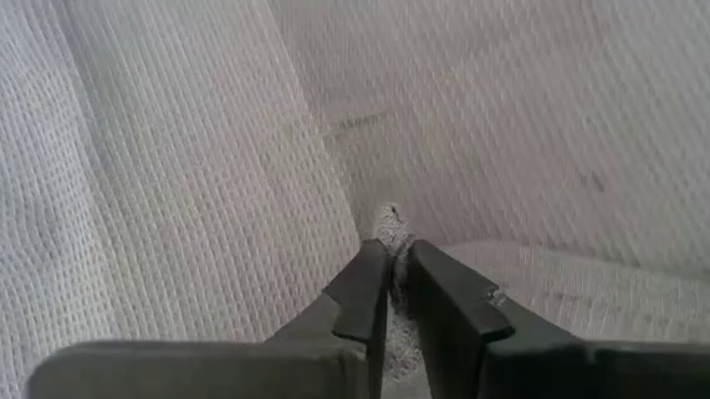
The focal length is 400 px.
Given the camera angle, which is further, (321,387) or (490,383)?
(490,383)

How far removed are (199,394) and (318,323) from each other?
0.028m

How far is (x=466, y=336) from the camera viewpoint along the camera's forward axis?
66 mm

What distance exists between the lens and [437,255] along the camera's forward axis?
3.74 inches

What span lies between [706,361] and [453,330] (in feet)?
0.138

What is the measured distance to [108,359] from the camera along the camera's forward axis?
0.116 ft

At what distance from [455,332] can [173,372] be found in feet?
0.165

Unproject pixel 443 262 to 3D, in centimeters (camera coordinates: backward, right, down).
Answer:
(-9.0, 2.0, 1.4)

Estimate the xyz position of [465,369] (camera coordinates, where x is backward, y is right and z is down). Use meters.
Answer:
(-0.068, 0.019, 0.029)

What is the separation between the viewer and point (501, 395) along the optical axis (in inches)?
2.16

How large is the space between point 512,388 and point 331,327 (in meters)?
0.027

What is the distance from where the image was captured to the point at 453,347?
74 millimetres

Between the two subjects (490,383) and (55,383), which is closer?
(55,383)

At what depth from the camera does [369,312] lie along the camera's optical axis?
0.219ft

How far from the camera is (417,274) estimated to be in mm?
96

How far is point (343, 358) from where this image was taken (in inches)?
1.38

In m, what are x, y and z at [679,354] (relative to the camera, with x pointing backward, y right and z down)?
(-0.034, 0.028, 0.014)

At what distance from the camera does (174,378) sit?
0.118 feet
